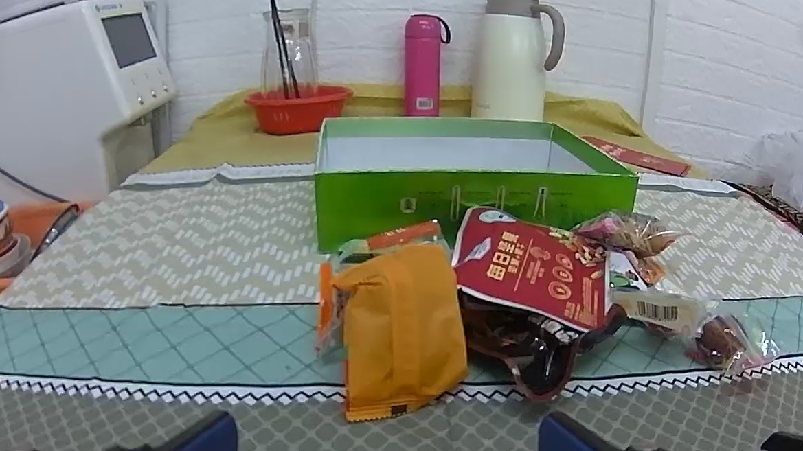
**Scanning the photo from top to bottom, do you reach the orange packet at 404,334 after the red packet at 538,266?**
Yes.

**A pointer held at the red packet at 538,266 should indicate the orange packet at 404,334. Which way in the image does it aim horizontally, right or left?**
Left.

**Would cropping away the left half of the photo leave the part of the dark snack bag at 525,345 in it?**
Yes.

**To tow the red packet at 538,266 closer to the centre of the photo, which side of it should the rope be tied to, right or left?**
Left.

